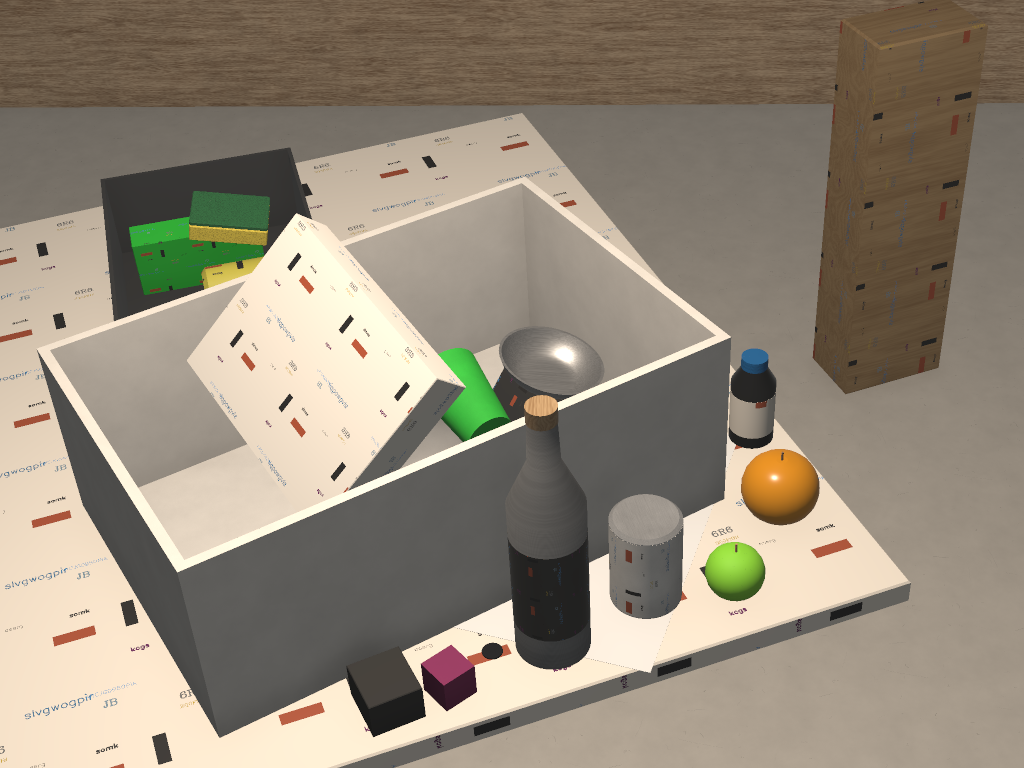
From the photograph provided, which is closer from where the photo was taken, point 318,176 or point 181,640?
point 181,640

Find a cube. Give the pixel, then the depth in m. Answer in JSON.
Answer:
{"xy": [449, 677], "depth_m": 1.472}

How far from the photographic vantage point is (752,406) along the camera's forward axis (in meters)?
1.733

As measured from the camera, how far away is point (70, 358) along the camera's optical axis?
1.634 m

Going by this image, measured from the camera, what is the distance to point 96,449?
59.09 inches

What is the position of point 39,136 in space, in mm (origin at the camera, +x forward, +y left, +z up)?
(4019, 1226, 642)

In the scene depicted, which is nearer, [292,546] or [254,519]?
[292,546]

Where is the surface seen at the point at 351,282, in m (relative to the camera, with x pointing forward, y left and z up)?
(1.547, 0.160, 0.101)

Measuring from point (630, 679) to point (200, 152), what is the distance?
8.841 ft

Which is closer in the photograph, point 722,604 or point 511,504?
point 511,504

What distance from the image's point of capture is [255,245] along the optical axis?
2068 mm

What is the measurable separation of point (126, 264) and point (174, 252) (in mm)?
139

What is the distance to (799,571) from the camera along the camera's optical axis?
1611 mm

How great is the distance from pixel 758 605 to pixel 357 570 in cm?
41.6

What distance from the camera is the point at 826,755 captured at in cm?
231.7

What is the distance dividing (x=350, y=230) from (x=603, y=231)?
14.08 inches

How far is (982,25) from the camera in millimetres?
2603

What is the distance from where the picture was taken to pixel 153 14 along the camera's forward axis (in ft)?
12.972
